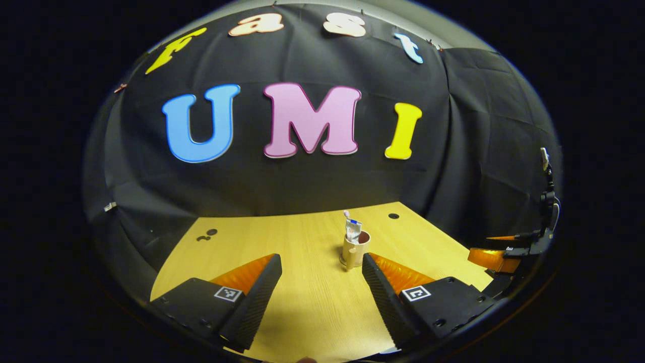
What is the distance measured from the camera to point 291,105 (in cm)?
46.7

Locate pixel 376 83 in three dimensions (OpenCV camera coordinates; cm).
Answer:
(20.6, -44.2, 47.1)

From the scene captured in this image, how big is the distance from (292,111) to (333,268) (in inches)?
22.59

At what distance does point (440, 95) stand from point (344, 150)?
642 millimetres

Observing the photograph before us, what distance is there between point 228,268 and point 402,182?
812 mm

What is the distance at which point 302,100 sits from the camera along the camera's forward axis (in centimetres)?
46.6

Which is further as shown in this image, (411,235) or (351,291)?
(411,235)

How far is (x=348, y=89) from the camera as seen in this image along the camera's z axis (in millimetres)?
474

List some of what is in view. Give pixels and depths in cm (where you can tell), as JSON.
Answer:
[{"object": "pale wooden desktop", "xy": [302, 312]}, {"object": "crumpled white toothpaste tube", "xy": [353, 231], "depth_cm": 38.3}]

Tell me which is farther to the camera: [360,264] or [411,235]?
[411,235]

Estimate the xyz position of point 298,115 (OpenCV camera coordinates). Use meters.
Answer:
(-0.078, -0.268, 0.487)

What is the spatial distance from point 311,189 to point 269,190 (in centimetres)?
16.7

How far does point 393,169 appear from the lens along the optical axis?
2.176 feet

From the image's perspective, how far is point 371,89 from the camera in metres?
0.483

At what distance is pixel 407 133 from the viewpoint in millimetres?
594

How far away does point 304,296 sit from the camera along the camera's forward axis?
0.310m

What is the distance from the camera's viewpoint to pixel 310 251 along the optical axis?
481 millimetres
